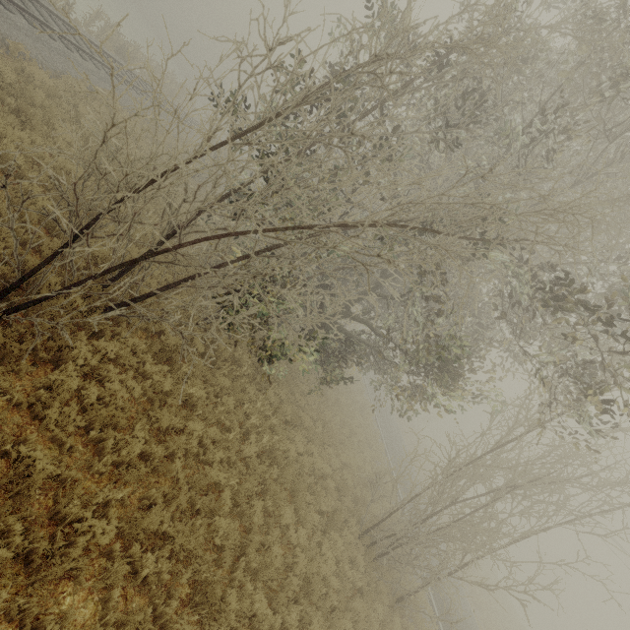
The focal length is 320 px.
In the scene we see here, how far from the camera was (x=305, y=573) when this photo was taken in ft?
26.7

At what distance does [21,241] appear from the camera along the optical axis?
6578 millimetres

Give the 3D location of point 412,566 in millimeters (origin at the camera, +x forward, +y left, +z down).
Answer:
(10844, -3372, 8658)

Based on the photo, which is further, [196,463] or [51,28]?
[51,28]

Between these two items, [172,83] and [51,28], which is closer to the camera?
[51,28]

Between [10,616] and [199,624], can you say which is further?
[199,624]

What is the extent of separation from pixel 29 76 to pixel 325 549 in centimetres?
1739

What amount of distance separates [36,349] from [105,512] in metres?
3.02

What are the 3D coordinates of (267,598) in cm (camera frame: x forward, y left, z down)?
(689, 104, 619)

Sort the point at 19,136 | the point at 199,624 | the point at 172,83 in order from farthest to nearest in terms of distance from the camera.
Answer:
1. the point at 172,83
2. the point at 19,136
3. the point at 199,624

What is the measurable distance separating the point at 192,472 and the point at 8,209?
5.99m

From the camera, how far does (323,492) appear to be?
10914mm

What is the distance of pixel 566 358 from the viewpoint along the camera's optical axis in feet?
20.0

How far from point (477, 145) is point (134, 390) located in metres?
12.1

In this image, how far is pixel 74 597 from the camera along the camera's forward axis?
4.25m

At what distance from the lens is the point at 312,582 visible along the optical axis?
8.24 metres

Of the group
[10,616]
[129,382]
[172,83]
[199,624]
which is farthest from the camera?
[172,83]

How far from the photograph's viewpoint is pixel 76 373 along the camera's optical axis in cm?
549

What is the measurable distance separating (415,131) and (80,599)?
948 cm

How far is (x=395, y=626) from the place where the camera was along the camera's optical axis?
10.3m

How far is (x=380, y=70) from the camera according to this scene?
970 cm

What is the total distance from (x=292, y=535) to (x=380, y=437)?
1859 cm
